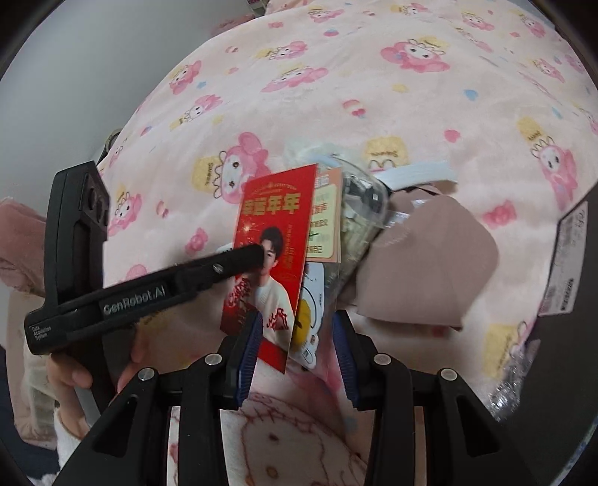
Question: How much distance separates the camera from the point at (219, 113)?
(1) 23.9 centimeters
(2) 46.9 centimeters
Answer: 1

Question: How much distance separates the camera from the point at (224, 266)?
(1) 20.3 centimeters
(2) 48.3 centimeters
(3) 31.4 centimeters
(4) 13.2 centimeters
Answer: 4

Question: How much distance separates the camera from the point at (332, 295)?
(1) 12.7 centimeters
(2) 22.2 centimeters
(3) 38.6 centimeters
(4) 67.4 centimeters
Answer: 1

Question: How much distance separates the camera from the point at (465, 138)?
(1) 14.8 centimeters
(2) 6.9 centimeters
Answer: 1

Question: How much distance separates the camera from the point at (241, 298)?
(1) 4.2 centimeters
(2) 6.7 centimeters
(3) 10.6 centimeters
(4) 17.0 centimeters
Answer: 4

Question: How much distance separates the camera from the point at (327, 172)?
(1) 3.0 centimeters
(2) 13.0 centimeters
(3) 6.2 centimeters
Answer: 2

